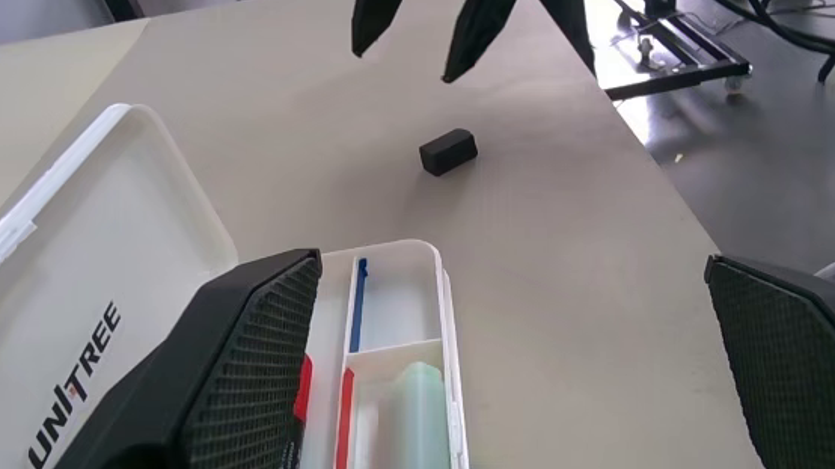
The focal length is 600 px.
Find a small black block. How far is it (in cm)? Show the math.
Location: (452, 148)
Edge pixels: (422, 165), (474, 139)
Size in the image = sqrt((474 - 422)^2 + (165 - 139)^2) = 58 px
True size: about 3.3 cm
Distance = focal length * true size / size in the image = 600 * 3.3 / 58 = 34.1 cm
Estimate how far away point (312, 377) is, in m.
0.231
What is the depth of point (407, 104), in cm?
41.3
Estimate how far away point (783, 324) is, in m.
0.079
